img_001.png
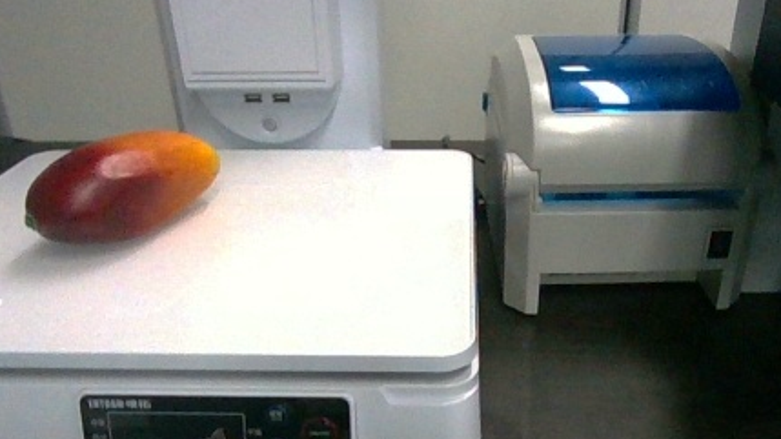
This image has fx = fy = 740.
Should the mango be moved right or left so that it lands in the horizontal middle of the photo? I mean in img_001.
Right

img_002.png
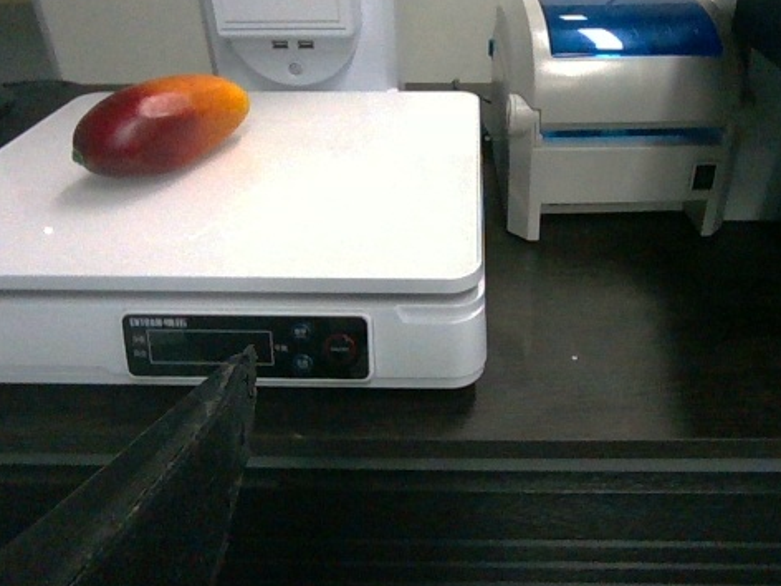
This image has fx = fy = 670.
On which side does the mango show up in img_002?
Left

